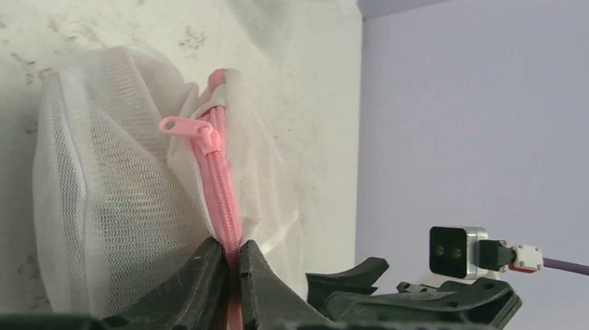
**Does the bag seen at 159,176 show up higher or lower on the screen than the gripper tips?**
Higher.

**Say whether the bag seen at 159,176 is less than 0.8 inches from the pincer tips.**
No.

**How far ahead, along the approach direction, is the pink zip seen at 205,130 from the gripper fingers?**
19 millimetres.

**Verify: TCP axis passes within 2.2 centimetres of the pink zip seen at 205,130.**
No.

